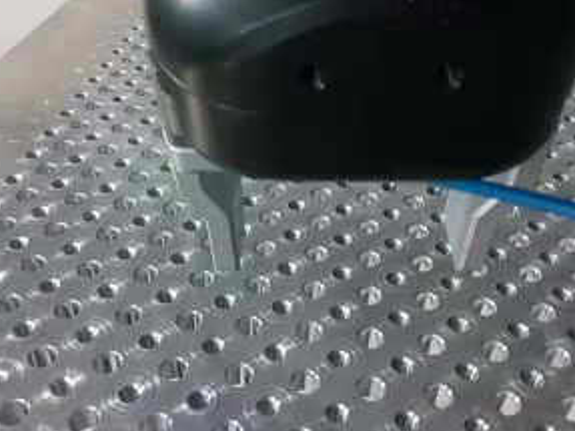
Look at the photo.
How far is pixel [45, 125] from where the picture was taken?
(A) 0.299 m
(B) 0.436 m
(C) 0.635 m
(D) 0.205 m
A

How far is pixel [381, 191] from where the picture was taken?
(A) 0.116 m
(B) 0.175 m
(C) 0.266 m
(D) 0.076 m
C

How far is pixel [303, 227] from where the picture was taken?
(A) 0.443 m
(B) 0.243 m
B

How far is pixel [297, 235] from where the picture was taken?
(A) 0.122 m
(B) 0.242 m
B

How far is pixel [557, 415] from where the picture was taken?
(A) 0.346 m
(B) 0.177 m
B

